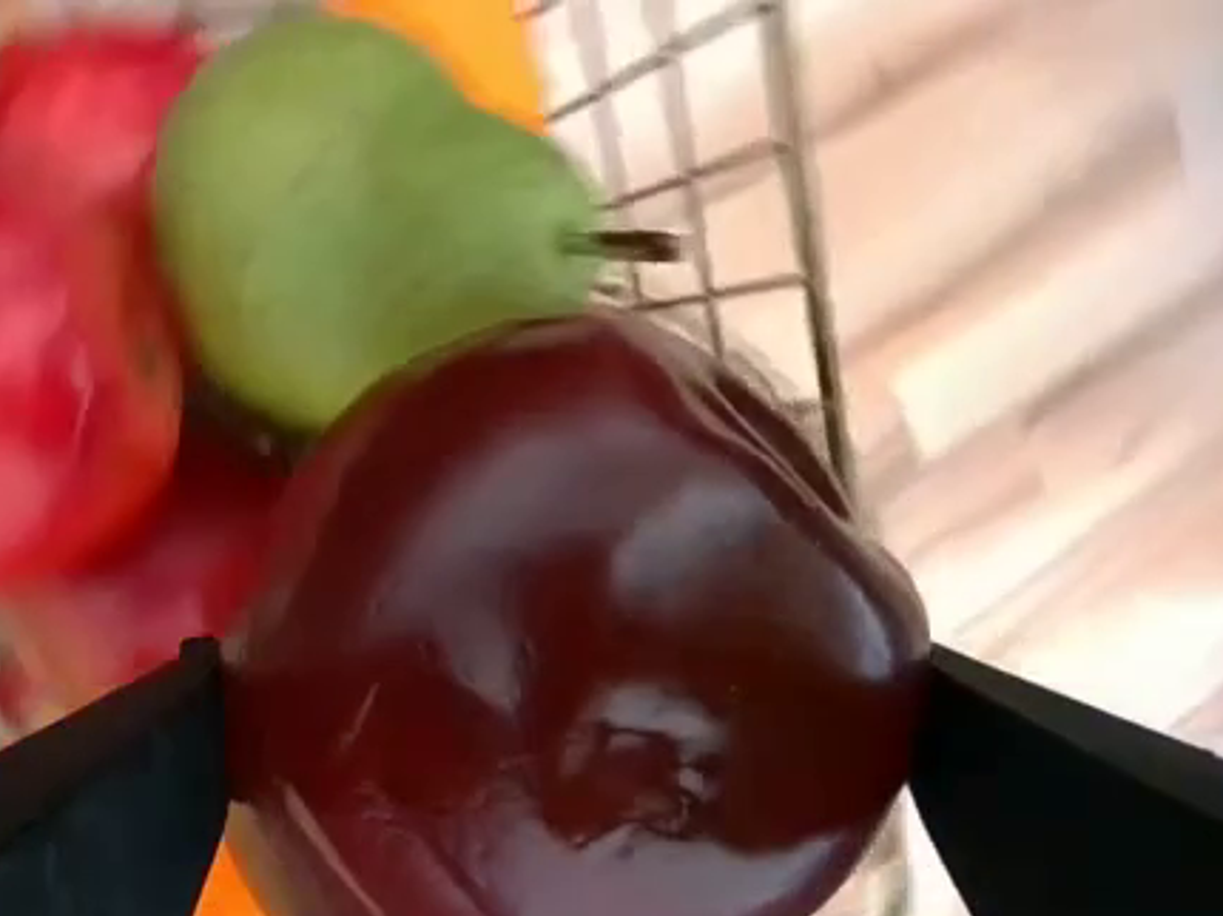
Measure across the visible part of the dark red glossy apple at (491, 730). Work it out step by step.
Actual size ≈ 7.4 cm
Edge pixels: (263, 903), (828, 476)
Apparent size = √((828 - 263)² + (903 - 476)²) = 708 px
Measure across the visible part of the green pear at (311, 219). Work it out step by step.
Actual size ≈ 7.1 cm
Edge pixels: (177, 283), (514, 124)
Apparent size = √((514 - 177)² + (283 - 124)²) = 373 px
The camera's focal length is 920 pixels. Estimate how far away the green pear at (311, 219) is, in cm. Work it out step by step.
Depth = focal length · actual size / apparent size = 920 · 7.1 / 373 = 17.5 cm
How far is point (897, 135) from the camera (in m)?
0.35
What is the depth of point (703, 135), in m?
0.33
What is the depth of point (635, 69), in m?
0.32
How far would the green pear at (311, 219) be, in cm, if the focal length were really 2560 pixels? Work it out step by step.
Depth = focal length · actual size / apparent size = 2560 · 7.1 / 373 = 48.7 cm
